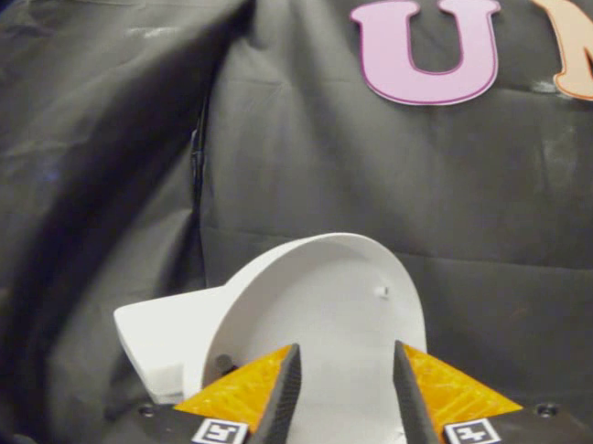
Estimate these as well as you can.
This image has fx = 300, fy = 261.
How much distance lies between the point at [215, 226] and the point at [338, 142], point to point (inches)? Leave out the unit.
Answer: 13.5
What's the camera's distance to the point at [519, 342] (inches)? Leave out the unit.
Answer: 17.0
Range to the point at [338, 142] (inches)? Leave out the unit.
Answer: 22.2
